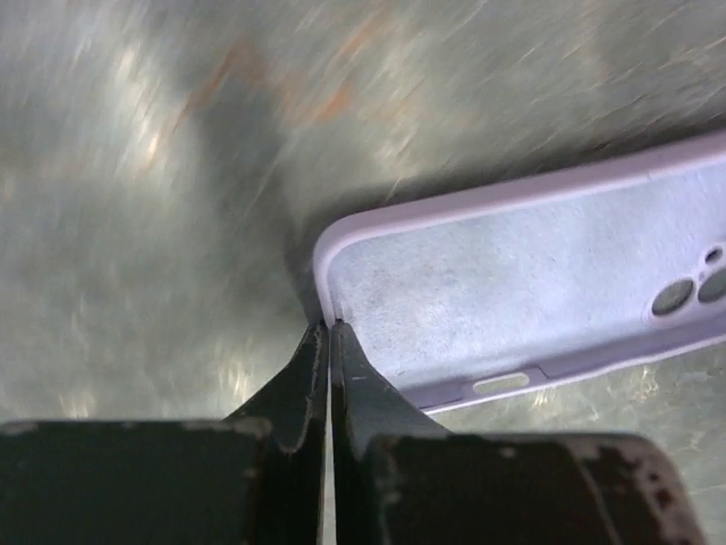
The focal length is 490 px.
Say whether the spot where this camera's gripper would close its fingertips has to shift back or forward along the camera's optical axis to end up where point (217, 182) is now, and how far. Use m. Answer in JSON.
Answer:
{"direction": "back", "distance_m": 0.026}

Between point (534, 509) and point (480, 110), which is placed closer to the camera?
point (534, 509)

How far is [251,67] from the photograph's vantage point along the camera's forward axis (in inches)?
4.33

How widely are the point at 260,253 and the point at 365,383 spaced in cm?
5.6

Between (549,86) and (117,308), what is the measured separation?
13.1 centimetres

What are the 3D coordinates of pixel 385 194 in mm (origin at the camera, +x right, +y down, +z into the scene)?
(6, -21, 134)

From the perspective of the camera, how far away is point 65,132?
4.27 inches

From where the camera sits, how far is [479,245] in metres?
0.146

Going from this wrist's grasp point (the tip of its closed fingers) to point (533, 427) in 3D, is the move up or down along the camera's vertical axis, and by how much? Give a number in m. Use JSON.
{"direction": "down", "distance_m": 0.045}

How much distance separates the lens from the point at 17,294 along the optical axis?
127mm

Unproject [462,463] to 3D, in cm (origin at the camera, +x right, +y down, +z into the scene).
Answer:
(0.6, 1.2, 3.2)

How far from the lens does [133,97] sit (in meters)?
0.108

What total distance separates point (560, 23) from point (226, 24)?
0.079m

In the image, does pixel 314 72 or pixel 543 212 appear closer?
pixel 314 72

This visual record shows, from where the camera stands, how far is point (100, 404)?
15.2cm

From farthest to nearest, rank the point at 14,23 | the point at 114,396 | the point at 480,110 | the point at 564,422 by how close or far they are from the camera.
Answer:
1. the point at 564,422
2. the point at 114,396
3. the point at 480,110
4. the point at 14,23

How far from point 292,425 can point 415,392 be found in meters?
0.106

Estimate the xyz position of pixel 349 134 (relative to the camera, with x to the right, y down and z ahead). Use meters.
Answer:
(-0.003, -0.035, 0.123)

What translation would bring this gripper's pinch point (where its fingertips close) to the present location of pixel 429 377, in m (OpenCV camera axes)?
(0.033, 0.018, 0.024)

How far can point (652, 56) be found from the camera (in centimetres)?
12.9

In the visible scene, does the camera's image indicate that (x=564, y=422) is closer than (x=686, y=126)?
No

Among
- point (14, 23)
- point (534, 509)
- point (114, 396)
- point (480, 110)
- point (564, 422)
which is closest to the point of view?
point (534, 509)

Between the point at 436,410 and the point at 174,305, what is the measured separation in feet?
0.318

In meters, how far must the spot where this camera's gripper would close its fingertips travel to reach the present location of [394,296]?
0.022

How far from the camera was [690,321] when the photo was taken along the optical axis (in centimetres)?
18.2

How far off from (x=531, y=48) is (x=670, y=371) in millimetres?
149

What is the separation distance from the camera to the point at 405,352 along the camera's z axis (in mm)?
164
